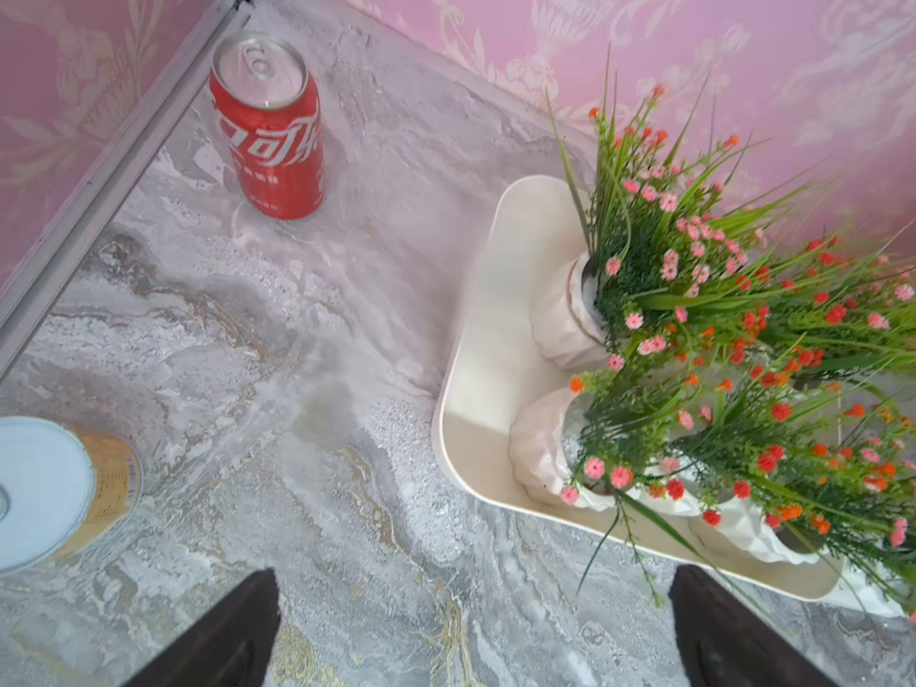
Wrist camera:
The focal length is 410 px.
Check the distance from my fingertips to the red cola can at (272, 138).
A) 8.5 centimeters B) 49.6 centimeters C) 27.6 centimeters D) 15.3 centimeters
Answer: C)
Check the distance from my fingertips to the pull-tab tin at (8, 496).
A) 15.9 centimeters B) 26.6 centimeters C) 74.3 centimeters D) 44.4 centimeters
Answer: B)
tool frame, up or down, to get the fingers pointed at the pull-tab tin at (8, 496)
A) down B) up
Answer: A)
